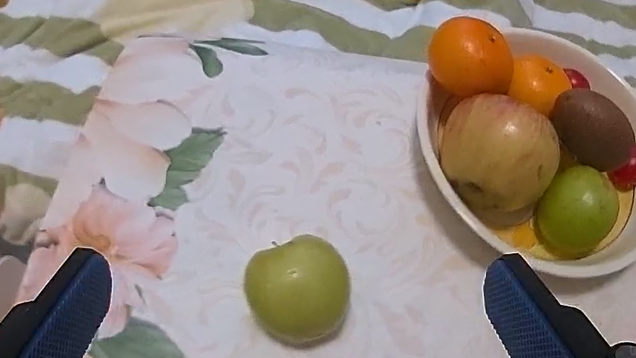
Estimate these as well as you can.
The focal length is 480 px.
Q1. To nest the green apple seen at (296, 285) onto the green fruit seen at (578, 209), which horizontal direction must the green apple move as the camera sees it: left or right?
Options: left | right
A1. right

Q2. After a 180-degree roll of the camera about its lens axis, is the kiwi pictured to the left or right of the green apple?
Options: right | left
A2. left

Q3. Is the kiwi farther from the left or right edge of the photo?
Options: left | right
A3. left

Q4. Which half of the picture (left or right) would you mask so that the green fruit seen at (578, 209) stays visible?
Options: left | right
A4. left

